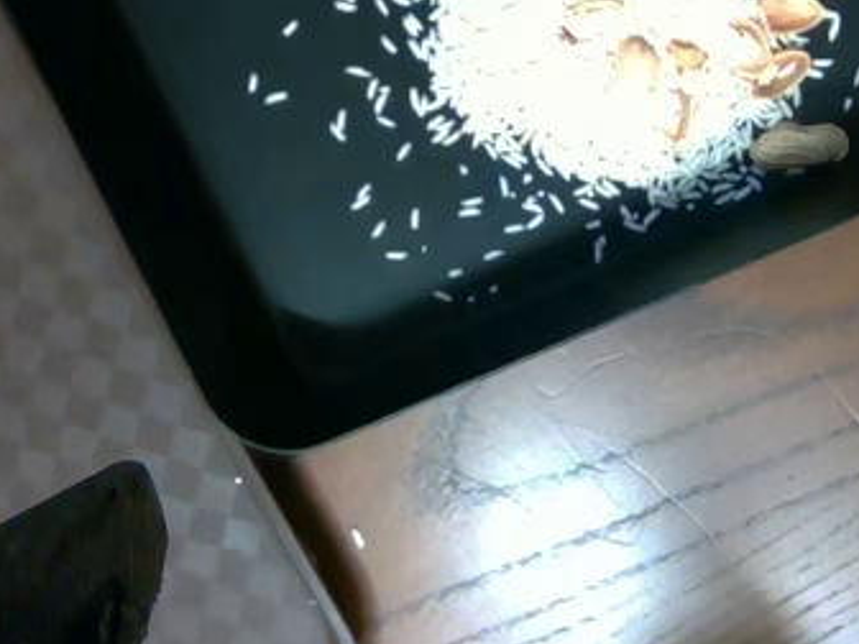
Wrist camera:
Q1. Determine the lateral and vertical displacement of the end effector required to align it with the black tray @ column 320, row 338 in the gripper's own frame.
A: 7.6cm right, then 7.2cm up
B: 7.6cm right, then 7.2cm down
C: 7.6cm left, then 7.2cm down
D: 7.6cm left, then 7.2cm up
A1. C

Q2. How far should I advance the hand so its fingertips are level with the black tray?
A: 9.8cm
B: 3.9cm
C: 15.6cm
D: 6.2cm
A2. C

